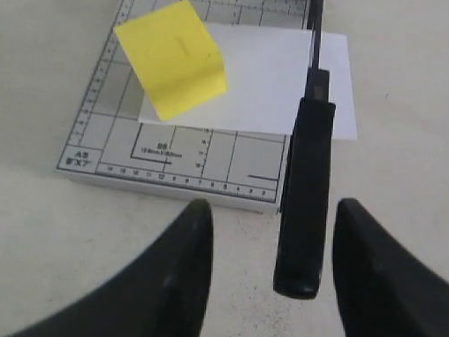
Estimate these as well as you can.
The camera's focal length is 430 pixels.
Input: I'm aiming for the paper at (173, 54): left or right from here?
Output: Left.
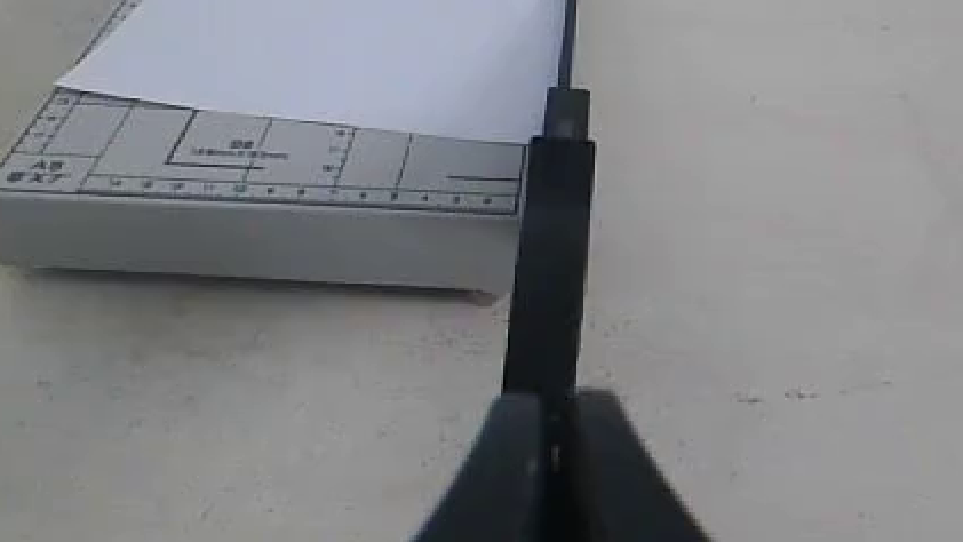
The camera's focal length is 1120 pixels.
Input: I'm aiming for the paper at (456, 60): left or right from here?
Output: Left.
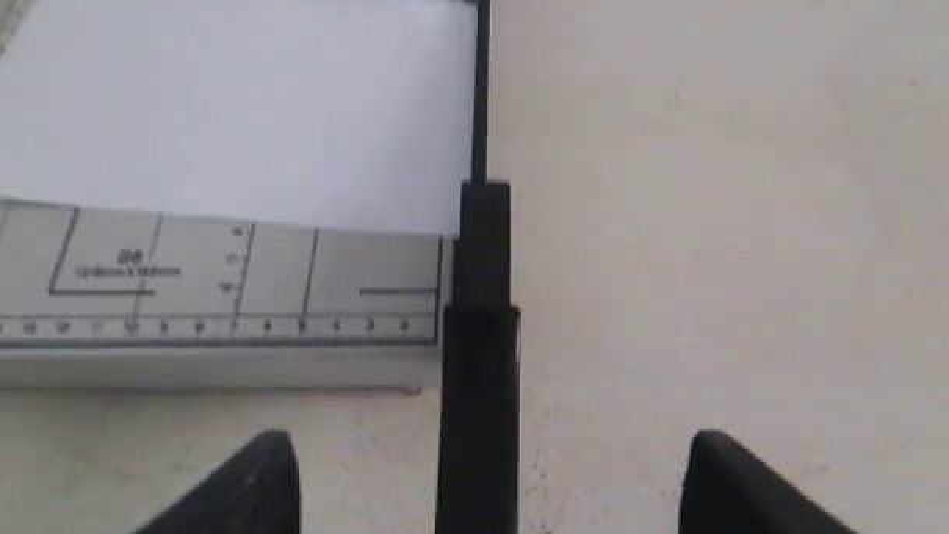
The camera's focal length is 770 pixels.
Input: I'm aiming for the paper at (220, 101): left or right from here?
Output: Left.
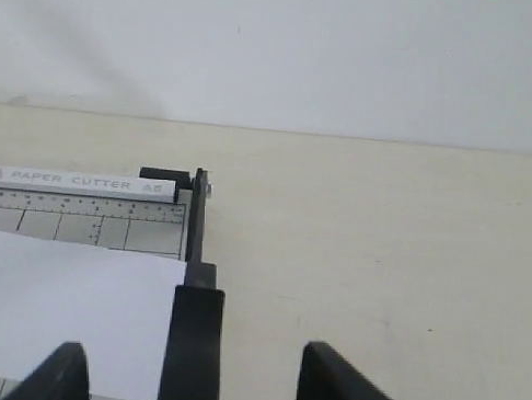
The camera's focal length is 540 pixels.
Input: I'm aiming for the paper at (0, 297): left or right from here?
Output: Left.
